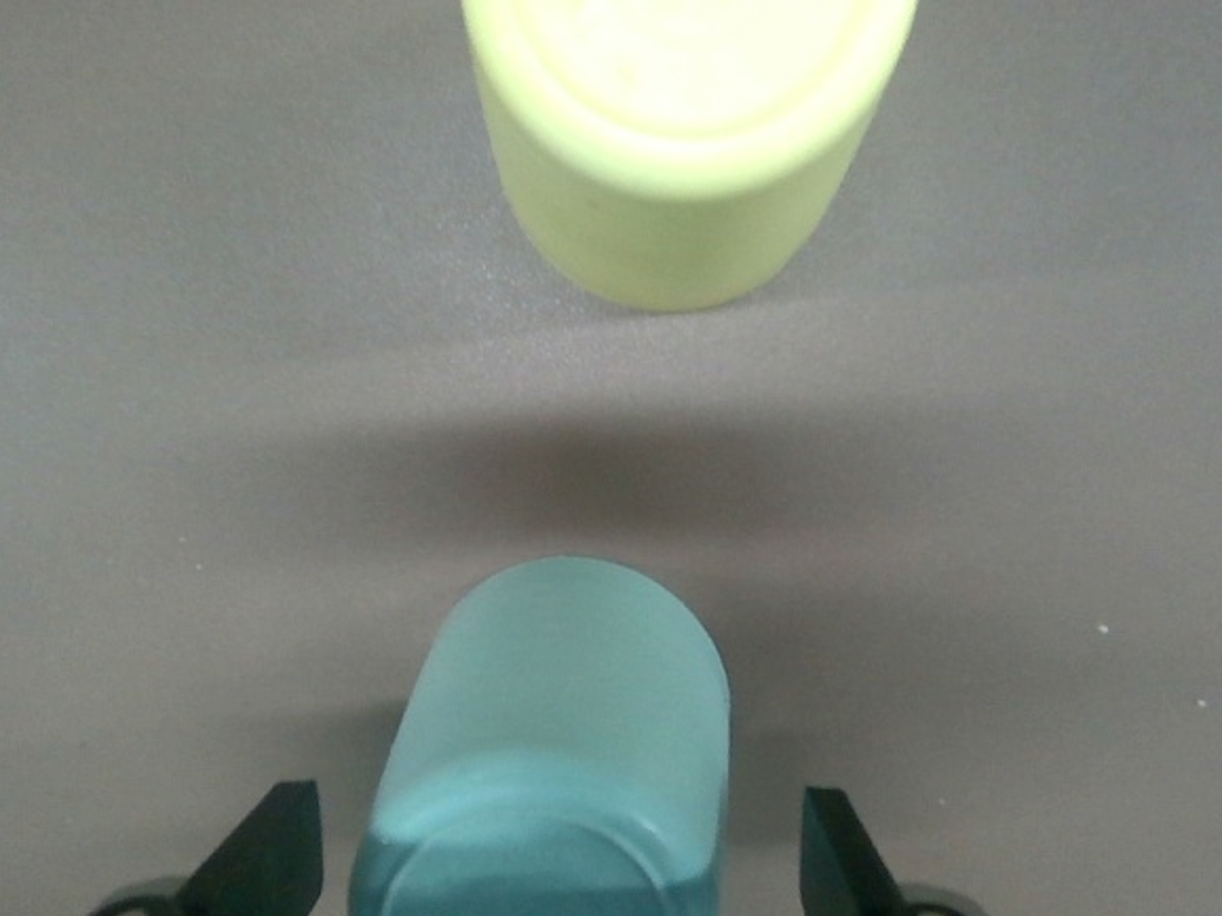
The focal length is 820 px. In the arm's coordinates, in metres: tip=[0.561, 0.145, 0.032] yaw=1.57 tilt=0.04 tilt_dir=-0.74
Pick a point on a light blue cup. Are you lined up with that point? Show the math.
Light blue cup: pixel (537, 874)
Spot straight below the gripper: (570, 807)
Error right in the image ~ 0.000 m
Error up in the image ~ 0.016 m (as if seen from straight overhead; perspective puts the point's pixel below the landing spot)
Image right, in the arm's axes = (cos(yaw), sin(yaw)) = (cos(1.57), sin(1.57)) = (0.001, 1.000)
Image up, in the arm's axes = (-sin(yaw), cos(yaw)) = (-1.000, 0.001)
Move = error right * image right + error up * image up = 0.000 * (0.001, 1.000) + 0.016 * (-1.000, 0.001) = (-0.016, 0.000) m
Target = tip + move = (0.561, 0.145) + (-0.016, 0.000) = (0.545, 0.145) m
Distance to move = sqrt((-0.016)**2 + 0.000**2) = 0.016 m
Lined up (within 0.02 m)? 0.016 < 0.02, so yes
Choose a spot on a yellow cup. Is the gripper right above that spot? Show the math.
Yellow cup: pixel (676, 138)
Spot straight below the gripper: (570, 807)
Error right in the image ~ 0.019 m
Error up in the image ~ 0.113 m
Image right, in the arm's axes = (cos(yaw), sin(yaw)) = (cos(1.57), sin(1.57)) = (0.001, 1.000)
Image up, in the arm's axes = (-sin(yaw), cos(yaw)) = (-1.000, 0.001)
Move = error right * image right + error up * image up = 0.019 * (0.001, 1.000) + 0.113 * (-1.000, 0.001) = (-0.113, 0.019) m
Target = tip + move = (0.561, 0.145) + (-0.113, 0.019) = (0.448, 0.164) m
Distance to move = sqrt((-0.113)**2 + 0.019**2) = 0.115 m
Lined up (within 0.02 m)? 0.115 >= 0.02, so no
